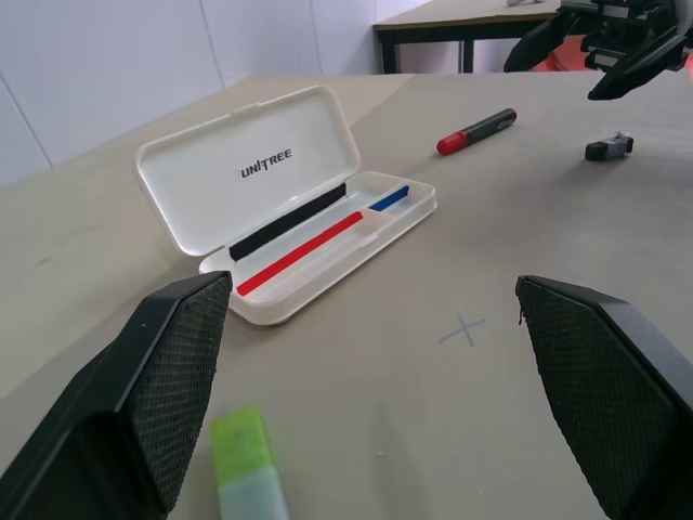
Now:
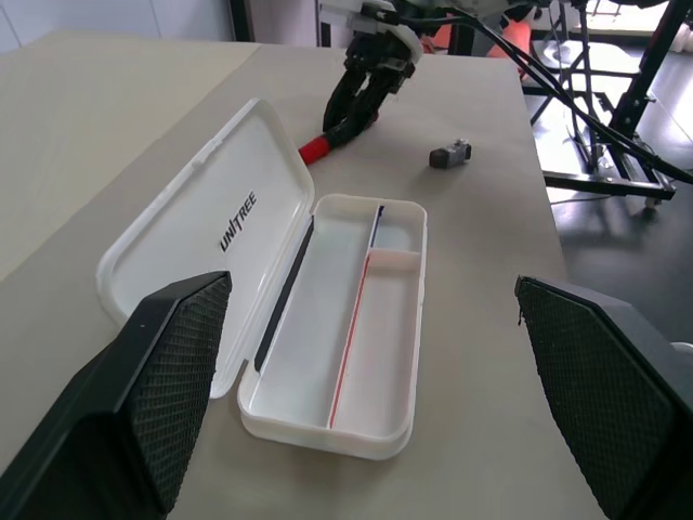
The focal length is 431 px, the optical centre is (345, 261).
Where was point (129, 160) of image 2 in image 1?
hidden
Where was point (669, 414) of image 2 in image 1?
on the gripper
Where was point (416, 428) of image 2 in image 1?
hidden
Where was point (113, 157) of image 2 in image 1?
hidden
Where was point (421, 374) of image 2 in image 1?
hidden
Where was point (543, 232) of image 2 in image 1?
out of view
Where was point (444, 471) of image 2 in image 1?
hidden
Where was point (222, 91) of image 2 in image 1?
[380, 110]
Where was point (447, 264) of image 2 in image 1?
[607, 236]
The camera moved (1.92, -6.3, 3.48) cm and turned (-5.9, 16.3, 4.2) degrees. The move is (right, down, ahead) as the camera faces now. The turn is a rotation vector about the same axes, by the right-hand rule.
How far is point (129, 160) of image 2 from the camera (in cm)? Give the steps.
Match in image 1: hidden, so can't triangulate
Estimated depth ≈ 44.1 cm
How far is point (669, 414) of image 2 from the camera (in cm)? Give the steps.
Match in image 1: it moves with the camera, so can't triangulate
Estimated depth ≈ 5.7 cm
